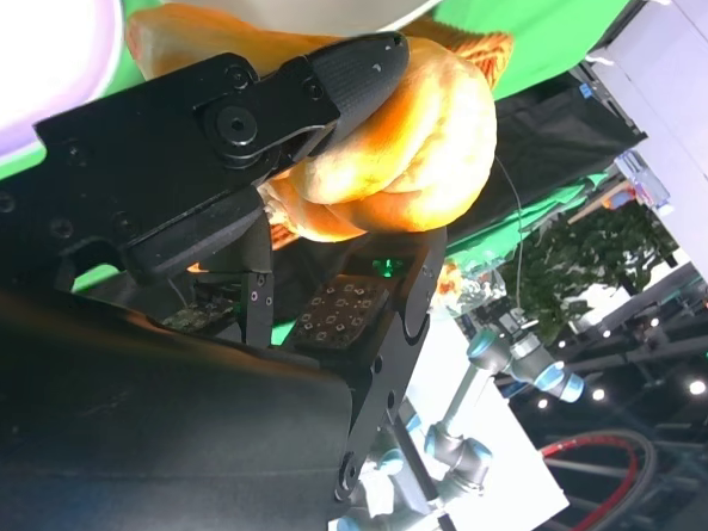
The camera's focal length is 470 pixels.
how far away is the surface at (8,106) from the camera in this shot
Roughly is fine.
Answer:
About 26 cm from the camera.
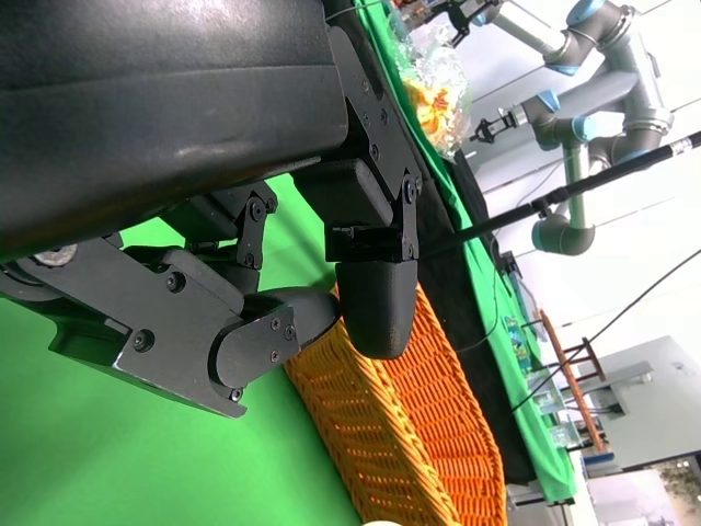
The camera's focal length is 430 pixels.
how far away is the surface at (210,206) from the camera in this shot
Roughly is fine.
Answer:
About 13 cm from the camera.
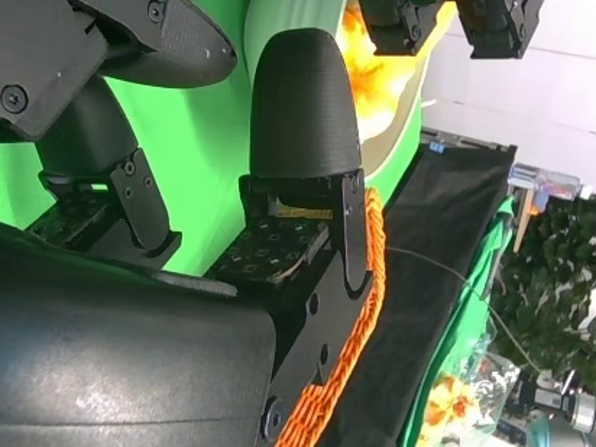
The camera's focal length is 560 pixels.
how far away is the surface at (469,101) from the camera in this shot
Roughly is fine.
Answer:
About 297 cm from the camera.
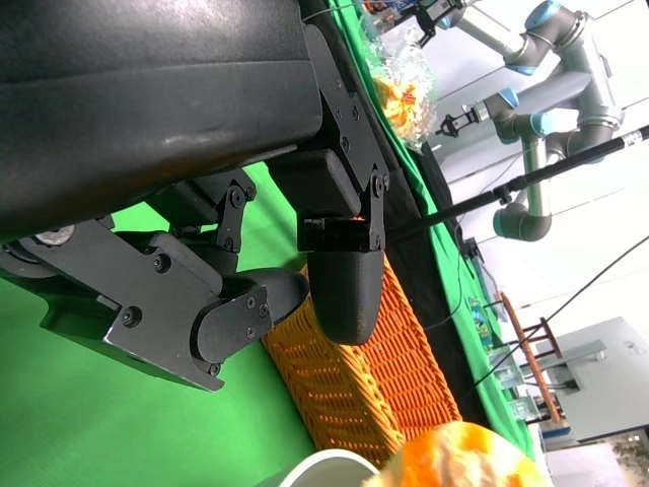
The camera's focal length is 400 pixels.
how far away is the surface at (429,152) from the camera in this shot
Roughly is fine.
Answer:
About 138 cm from the camera.
